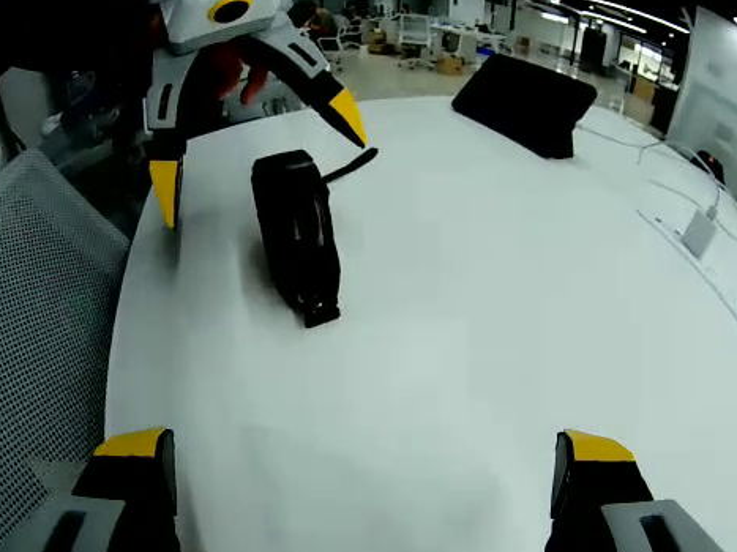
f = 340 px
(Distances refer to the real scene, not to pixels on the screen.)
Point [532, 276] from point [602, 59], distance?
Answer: 602.4cm
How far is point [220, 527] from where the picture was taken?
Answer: 12.3cm
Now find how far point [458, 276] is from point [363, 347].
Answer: 9.2cm
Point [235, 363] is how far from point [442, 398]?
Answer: 12.7cm
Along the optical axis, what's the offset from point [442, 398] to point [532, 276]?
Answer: 6.4cm
